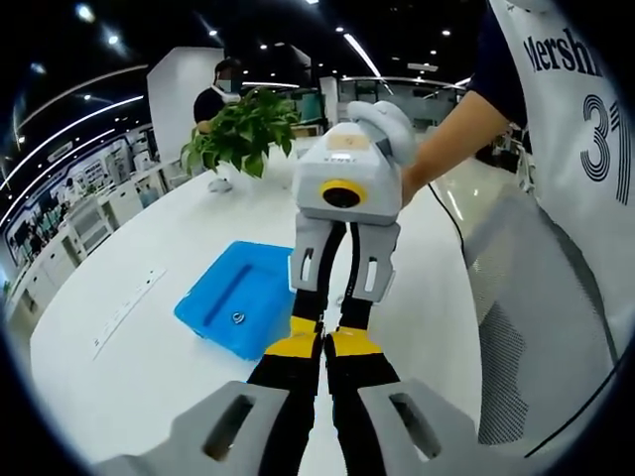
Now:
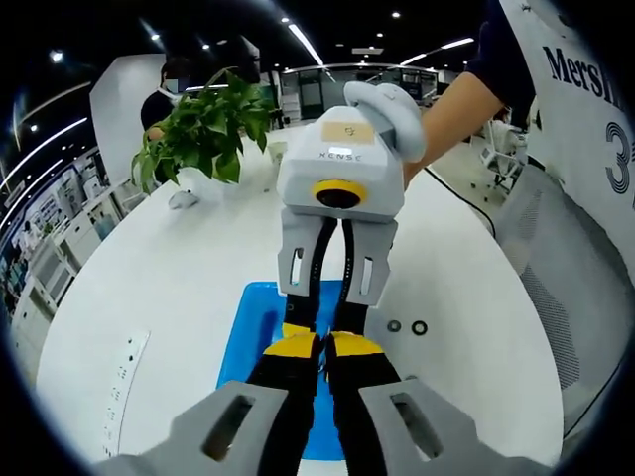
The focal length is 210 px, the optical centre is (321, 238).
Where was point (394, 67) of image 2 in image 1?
[449, 87]
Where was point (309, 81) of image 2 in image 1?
[365, 91]
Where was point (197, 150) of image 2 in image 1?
[231, 149]
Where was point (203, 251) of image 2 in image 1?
[223, 224]
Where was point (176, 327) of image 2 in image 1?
[186, 267]
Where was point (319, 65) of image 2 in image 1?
[377, 77]
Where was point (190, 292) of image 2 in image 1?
[204, 248]
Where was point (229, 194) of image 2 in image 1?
[256, 186]
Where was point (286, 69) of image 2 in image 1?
[344, 77]
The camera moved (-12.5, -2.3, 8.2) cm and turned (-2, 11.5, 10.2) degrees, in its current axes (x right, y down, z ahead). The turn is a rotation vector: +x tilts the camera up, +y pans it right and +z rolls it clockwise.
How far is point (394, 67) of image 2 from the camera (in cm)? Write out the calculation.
Same point in image 1: (449, 87)
Lens distortion: too large to triangulate
Depth ~ 410.7 cm
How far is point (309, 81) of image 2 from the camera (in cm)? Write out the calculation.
Same point in image 1: (365, 91)
Lens distortion: too large to triangulate
Depth ~ 470.4 cm
